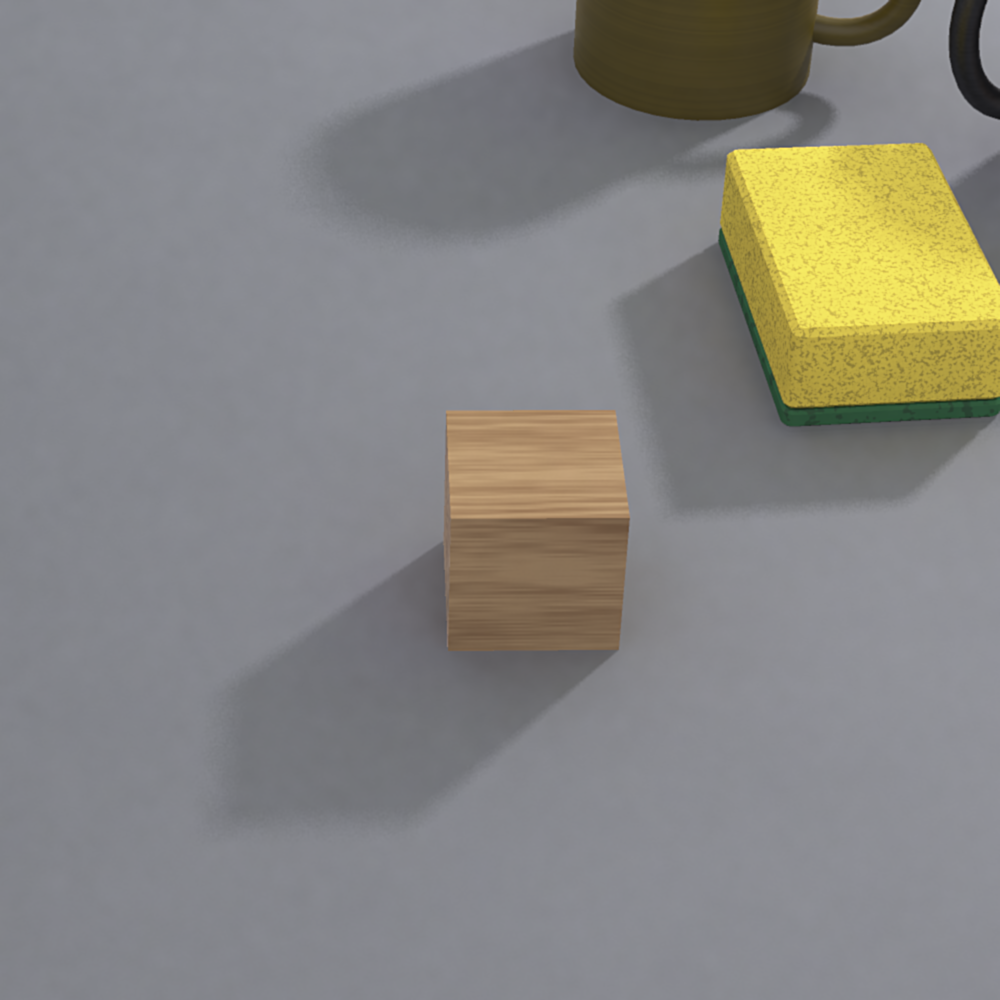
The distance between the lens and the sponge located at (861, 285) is 693 mm.
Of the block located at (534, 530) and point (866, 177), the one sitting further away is point (866, 177).
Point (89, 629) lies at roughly 620 mm from the camera.
